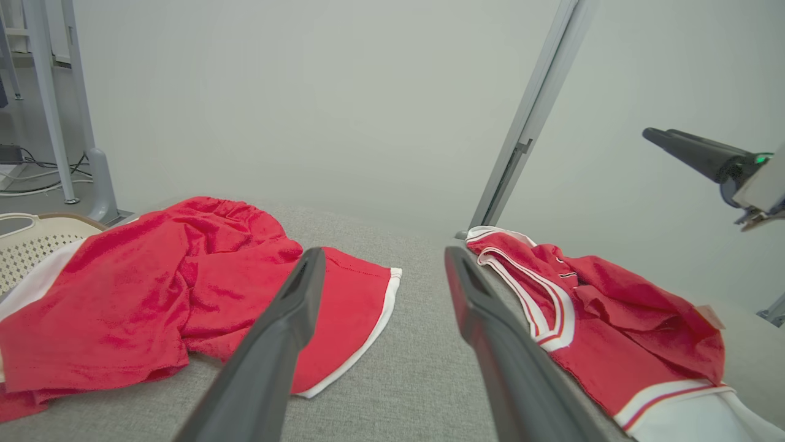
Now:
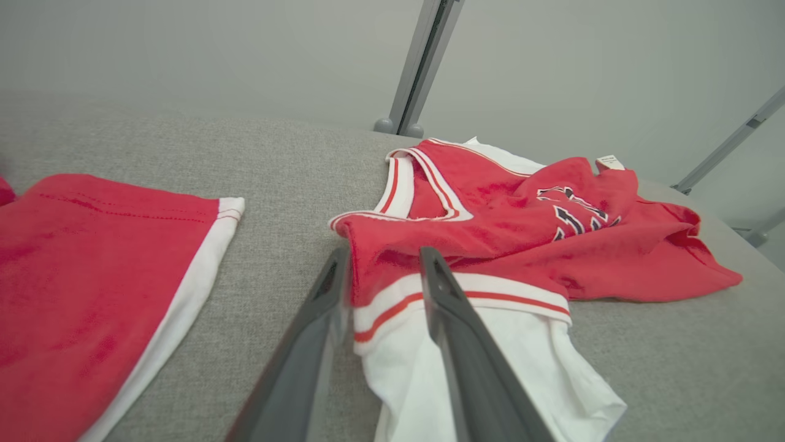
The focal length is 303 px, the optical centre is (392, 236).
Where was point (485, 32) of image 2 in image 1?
[547, 172]
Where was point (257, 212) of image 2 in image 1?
[406, 278]
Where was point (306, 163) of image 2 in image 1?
[427, 255]
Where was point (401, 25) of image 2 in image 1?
[482, 167]
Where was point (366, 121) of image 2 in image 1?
[451, 232]
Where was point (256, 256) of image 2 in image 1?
[409, 299]
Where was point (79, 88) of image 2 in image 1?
[261, 196]
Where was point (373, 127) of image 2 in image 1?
[454, 236]
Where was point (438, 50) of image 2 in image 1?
[509, 184]
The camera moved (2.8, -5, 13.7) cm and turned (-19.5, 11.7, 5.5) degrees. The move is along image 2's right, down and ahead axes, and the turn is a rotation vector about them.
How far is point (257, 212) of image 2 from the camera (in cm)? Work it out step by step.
Match in image 1: (406, 278)
Lens distortion: small
Corrected for the turn = (406, 278) rotated by (19.5, -11.7, -5.5) degrees = (342, 175)
Parallax in x = 342 − 257 = 85 px
Pixels from centre = 342 − 392 = -50 px
Depth = (focal length × move right − pixels from centre × move ahead) / parallax = (303 × 2.8 − (-50) × 13.7) / 85 = (848.4 − (-685)) / 85 = 1533.4 / 85 = 18.0 cm
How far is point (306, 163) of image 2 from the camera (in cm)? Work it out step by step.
Match in image 1: (427, 255)
Lens distortion: small
Corrected for the turn = (427, 255) rotated by (19.5, -11.7, -5.5) degrees = (361, 149)
Parallax in x = 361 − 306 = 55 px
Pixels from centre = 361 − 392 = -31 px
Depth = (focal length × move right − pixels from centre × move ahead) / parallax = (303 × 2.8 − (-31) × 13.7) / 55 = (848.4 − (-424.7)) / 55 = 1273.1 / 55 = 23.1 cm
